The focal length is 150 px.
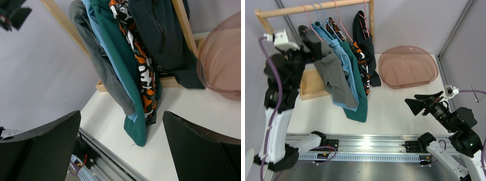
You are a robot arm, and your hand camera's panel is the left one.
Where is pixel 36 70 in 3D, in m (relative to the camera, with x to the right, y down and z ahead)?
(-0.455, -0.100, 0.763)

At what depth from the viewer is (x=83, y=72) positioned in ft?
3.074

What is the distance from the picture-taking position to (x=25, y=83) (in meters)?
0.742

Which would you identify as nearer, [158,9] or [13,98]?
[158,9]

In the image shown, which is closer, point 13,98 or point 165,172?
point 165,172

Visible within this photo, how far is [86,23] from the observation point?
17.78 inches

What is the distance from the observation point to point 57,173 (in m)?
0.104

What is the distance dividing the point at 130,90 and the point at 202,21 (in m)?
0.523

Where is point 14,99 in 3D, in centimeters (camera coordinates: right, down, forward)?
(-55.1, 5.4, 72.6)

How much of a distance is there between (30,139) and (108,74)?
41.1cm

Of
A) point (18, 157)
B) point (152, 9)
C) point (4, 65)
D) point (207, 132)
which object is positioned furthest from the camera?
point (4, 65)

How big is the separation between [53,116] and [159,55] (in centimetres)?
73.5

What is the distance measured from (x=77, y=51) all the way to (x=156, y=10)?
0.612 m

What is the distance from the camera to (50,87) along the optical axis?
2.716 ft

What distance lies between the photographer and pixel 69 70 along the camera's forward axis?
2.880 feet

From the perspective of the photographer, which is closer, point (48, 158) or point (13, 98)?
point (48, 158)

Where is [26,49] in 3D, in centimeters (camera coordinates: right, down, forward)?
(-48.0, -19.5, 71.4)

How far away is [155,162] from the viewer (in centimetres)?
45.9

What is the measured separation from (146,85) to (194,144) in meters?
0.365

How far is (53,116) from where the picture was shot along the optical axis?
0.874 meters

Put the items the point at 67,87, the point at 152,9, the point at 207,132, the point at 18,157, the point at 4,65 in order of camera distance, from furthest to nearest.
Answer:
the point at 67,87 → the point at 4,65 → the point at 152,9 → the point at 207,132 → the point at 18,157

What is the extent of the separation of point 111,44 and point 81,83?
0.584 metres

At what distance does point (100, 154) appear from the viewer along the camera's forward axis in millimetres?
586
